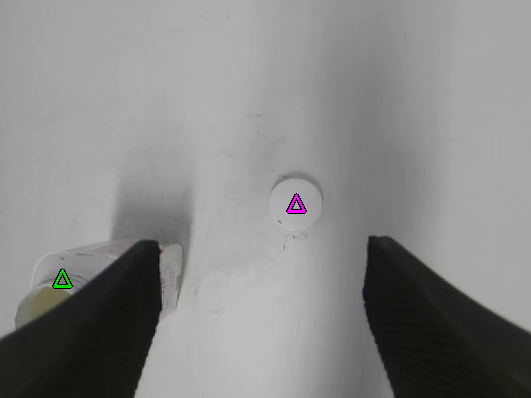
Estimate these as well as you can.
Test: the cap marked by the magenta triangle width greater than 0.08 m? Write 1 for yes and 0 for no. 0
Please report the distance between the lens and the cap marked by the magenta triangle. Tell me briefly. I'd estimate 0.297 m.
